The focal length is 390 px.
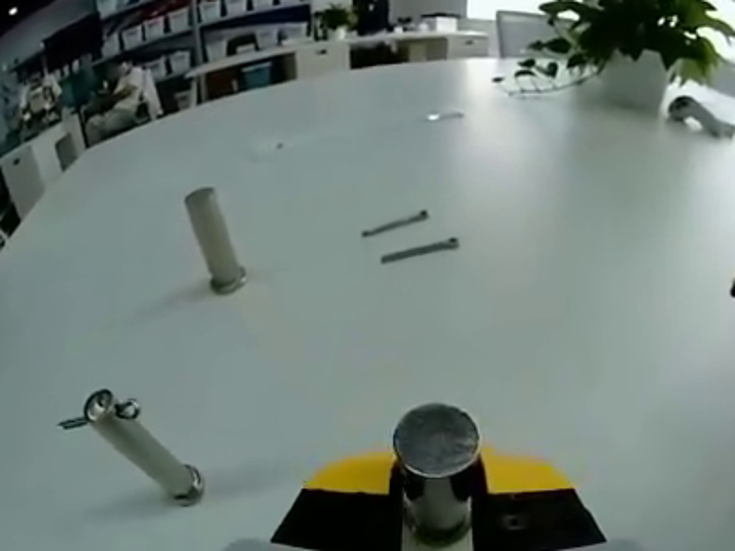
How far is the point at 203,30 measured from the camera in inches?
152.69

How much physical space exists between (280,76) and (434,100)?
14.922 feet

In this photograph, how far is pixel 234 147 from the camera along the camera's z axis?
19.59 inches

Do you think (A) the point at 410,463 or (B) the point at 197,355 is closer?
(A) the point at 410,463

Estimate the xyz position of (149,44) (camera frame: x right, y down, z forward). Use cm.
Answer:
(-289.2, -286.2, 372.3)

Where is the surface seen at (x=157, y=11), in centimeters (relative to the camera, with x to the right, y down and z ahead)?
(-282.2, -326.3, 353.7)

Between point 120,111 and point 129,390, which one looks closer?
point 129,390

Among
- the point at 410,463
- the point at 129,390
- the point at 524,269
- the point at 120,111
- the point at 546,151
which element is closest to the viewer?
the point at 410,463

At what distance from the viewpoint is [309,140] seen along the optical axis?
1.559 ft

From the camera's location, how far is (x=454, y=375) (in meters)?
0.173

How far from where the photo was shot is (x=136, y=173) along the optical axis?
49.9cm

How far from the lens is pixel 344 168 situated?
38.3cm

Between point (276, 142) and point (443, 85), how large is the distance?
1.311ft

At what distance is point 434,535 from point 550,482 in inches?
2.15

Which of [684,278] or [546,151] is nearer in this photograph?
[684,278]

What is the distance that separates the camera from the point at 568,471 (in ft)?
0.410

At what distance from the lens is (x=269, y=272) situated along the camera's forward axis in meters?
0.255

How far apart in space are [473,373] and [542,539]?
0.117m

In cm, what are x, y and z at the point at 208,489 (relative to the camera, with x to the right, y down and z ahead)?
(-7.2, 9.0, 13.9)

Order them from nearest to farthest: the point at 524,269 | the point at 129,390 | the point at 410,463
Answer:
the point at 410,463 < the point at 129,390 < the point at 524,269

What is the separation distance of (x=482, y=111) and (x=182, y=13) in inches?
198.79

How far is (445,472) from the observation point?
0.078 meters

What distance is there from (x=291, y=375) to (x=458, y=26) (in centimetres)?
447.6
